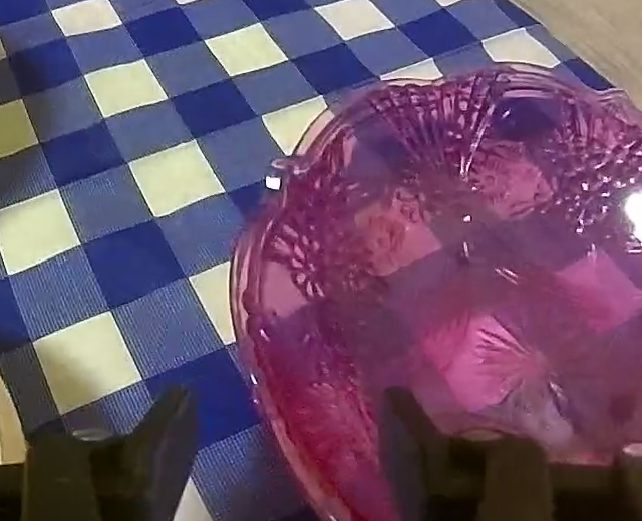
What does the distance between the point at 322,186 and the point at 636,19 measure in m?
0.185

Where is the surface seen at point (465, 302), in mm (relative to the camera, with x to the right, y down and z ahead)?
(47, 14, 239)

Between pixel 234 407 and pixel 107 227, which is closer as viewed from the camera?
pixel 234 407

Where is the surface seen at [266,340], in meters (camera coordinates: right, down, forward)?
(-0.013, 0.019, 0.180)

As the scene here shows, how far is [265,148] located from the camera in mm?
279

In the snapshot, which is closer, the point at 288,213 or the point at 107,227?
the point at 288,213

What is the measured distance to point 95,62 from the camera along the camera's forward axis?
301 millimetres

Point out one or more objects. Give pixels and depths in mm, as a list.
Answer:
- tablecloth [149,27]: 317 mm
- purple bowl [530,309]: 241 mm

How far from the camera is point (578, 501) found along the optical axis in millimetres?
92

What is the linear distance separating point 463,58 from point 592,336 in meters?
0.142

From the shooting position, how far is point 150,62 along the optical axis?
30.3 cm

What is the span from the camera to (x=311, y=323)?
0.651ft

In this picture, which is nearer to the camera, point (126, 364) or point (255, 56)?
point (126, 364)

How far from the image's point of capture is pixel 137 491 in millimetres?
91

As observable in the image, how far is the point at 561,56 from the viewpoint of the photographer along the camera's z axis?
323mm

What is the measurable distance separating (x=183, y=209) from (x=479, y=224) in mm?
103

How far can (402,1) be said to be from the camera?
34.0 centimetres
